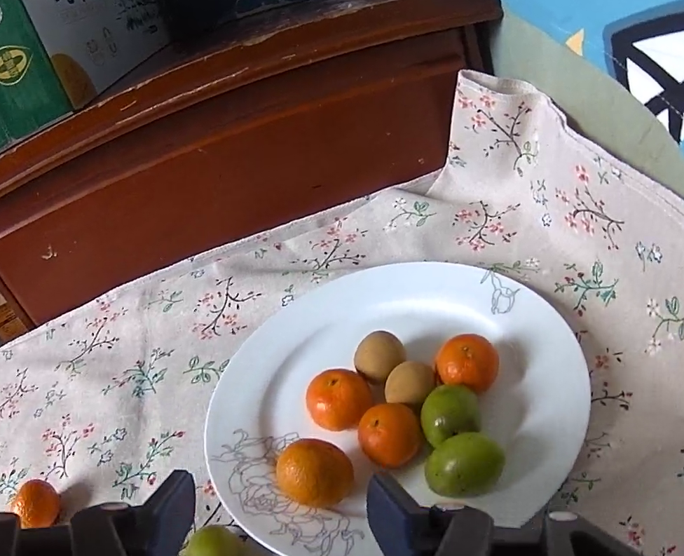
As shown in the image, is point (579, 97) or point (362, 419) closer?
point (362, 419)

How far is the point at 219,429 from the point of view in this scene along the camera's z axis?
0.27 metres

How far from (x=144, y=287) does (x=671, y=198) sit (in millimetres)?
391

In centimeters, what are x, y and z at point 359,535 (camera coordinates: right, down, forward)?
(1.0, 11.1, 20.7)

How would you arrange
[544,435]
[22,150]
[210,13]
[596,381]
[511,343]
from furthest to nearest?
[210,13]
[22,150]
[511,343]
[596,381]
[544,435]

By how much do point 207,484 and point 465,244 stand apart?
0.24 m

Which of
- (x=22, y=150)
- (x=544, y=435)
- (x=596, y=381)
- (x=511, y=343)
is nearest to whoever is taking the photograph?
(x=544, y=435)

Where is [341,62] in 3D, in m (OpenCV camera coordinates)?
(0.003, -0.160, 0.363)

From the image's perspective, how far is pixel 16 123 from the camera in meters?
0.32

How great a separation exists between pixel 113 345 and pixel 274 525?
23.5 centimetres

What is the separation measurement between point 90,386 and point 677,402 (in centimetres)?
38.2

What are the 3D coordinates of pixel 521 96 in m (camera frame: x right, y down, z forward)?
(0.123, -0.126, 0.326)

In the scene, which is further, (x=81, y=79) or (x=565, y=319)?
(x=81, y=79)

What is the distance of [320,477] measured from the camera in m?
0.22

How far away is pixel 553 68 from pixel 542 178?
0.08 meters

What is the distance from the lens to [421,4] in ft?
1.10

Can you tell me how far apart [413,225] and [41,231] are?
30.4 cm

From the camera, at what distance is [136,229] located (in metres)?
0.41

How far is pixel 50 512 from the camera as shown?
251mm

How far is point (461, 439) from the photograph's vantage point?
208 mm

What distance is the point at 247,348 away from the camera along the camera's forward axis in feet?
1.06

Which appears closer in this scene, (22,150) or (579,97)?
(579,97)

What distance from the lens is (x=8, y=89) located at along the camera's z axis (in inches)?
12.15
